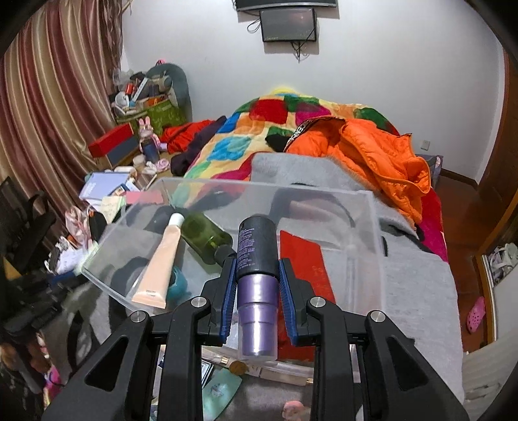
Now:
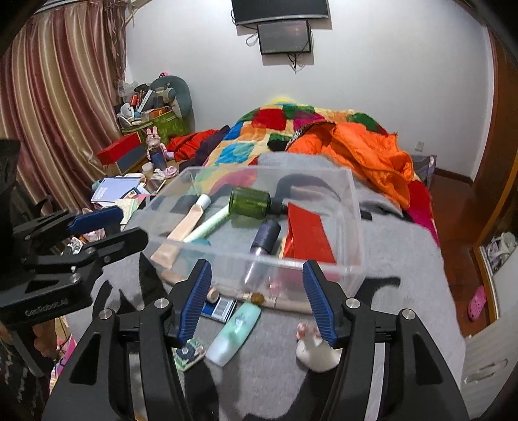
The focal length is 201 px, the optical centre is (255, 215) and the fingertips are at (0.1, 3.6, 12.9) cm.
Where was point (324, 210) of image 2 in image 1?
[330, 237]
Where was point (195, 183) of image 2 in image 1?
[171, 195]
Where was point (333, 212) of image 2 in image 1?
[342, 241]
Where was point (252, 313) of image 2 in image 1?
[230, 384]
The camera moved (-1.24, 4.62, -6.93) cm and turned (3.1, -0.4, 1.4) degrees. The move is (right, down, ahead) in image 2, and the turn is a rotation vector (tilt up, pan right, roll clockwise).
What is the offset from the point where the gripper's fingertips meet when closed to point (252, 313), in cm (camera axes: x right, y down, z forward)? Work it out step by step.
In image 1: (230, 384)
Lens distortion: too large to triangulate
Depth ≈ 17.9 cm
Right of the camera ≈ -0.3 cm
Down from the camera ≈ 9.7 cm
From the fingertips = (right, down, depth) - fingertips = (-0.3, 9.7, 17.9) - (0.1, 3.6, 12.9) = (-0.4, 6.1, 5.0) cm
If I closed now, would that point be between the fingertips? no
